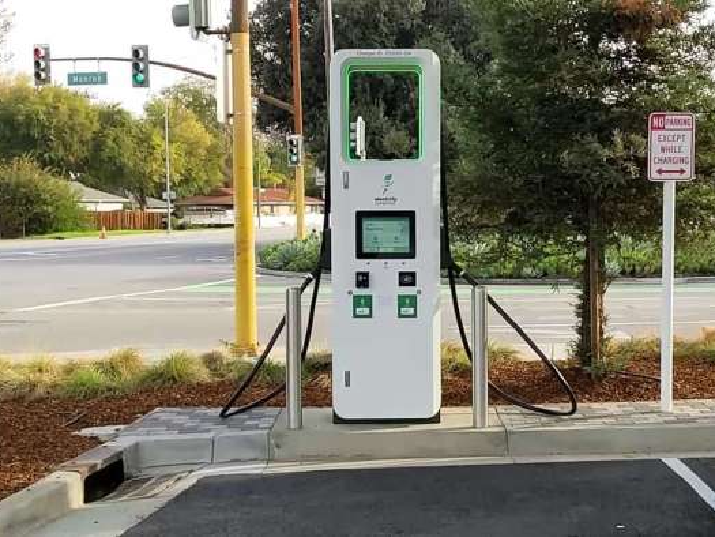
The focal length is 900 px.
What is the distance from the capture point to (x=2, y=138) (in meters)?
76.9

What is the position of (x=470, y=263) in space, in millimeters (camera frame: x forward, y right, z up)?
(8294, 1052, 44)

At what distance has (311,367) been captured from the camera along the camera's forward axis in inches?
342

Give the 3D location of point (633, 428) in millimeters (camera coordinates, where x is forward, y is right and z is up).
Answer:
(6239, 1951, -1130)

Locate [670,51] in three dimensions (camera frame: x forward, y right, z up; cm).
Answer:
(733, 260, 181)

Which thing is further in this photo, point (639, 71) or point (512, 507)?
point (639, 71)

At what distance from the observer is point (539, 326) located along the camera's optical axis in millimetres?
13605

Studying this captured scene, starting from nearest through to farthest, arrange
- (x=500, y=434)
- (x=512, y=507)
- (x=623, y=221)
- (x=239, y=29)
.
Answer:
(x=512, y=507) < (x=500, y=434) < (x=623, y=221) < (x=239, y=29)

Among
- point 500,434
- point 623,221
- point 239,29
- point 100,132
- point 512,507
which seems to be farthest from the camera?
point 100,132

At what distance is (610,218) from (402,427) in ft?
9.09

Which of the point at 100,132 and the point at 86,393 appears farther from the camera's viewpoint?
the point at 100,132

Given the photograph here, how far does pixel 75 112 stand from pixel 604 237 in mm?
74495

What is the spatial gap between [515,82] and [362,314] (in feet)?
8.33

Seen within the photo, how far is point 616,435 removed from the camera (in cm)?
622

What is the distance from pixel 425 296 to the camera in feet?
21.4

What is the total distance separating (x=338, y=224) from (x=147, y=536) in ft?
8.61

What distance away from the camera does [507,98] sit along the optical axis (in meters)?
7.64

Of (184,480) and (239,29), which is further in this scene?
(239,29)

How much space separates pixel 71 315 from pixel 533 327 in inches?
322

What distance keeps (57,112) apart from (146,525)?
7566 cm

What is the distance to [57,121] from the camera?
75.5 meters

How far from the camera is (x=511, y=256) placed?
8012 mm

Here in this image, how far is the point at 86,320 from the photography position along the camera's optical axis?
50.1 feet
